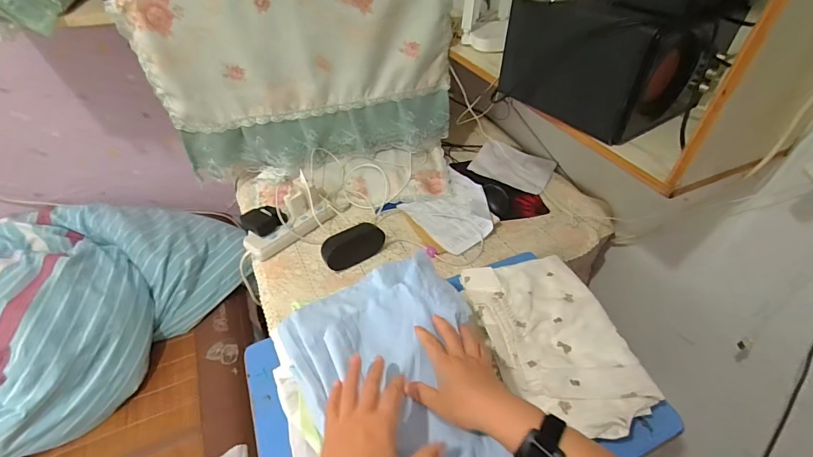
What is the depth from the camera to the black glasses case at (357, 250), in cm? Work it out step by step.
Edges: (323, 259), (384, 232)
Actual size across the view: about 14.2 cm
Size in pixels = sqrt((384 - 323)^2 + (259 - 232)^2) = 67 px
Focal length: about 390 px
Distance from the camera = focal length * actual size / size in pixels = 390 * 14.2 / 67 = 82.7 cm
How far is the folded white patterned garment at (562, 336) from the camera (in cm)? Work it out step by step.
Edges: (500, 267), (619, 438)
Actual size across the view: about 32.9 cm
Size in pixels = sqrt((619 - 500)^2 + (438 - 267)^2) = 208 px
Distance from the camera = focal length * actual size / size in pixels = 390 * 32.9 / 208 = 61.7 cm
